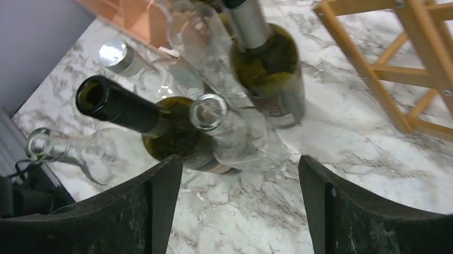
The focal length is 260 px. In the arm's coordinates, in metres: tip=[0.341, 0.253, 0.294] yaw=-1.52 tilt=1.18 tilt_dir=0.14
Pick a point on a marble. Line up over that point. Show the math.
Marble: pixel (239, 228)
Spot straight below the gripper: (288, 189)
Gap right in the image ≈ -0.081 m
Gap up in the image ≈ -0.059 m
Image right, in the arm's axes = (cos(yaw), sin(yaw)) = (cos(-1.52), sin(-1.52)) = (0.051, -0.999)
Image up, in the arm's axes = (-sin(yaw), cos(yaw)) = (0.999, 0.051)
Move = gap right * image right + gap up * image up = -0.081 * (0.051, -0.999) + (-0.059) * (0.999, 0.051) = (-0.063, 0.078) m
Target = tip + move = (0.341, 0.253) + (-0.063, 0.078) = (0.278, 0.331) m
Distance to move = sqrt((-0.063)^2 + 0.078^2) = 0.100 m
Lined up before the move (within 0.02 m)? 0.100 >= 0.02, so no
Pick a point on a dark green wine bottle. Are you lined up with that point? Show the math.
Dark green wine bottle: pixel (106, 102)
Spot straight below the gripper: (288, 189)
Gap right in the image ≈ -0.088 m
Gap up in the image ≈ 0.040 m
Image right, in the arm's axes = (cos(yaw), sin(yaw)) = (cos(-1.52), sin(-1.52)) = (0.051, -0.999)
Image up, in the arm's axes = (-sin(yaw), cos(yaw)) = (0.999, 0.051)
Move = gap right * image right + gap up * image up = -0.088 * (0.051, -0.999) + 0.040 * (0.999, 0.051) = (0.035, 0.090) m
Target = tip + move = (0.341, 0.253) + (0.035, 0.090) = (0.376, 0.343) m
Distance to move = sqrt(0.035^2 + 0.090^2) = 0.097 m
Lined up (within 0.02 m)? 0.097 >= 0.02, so no
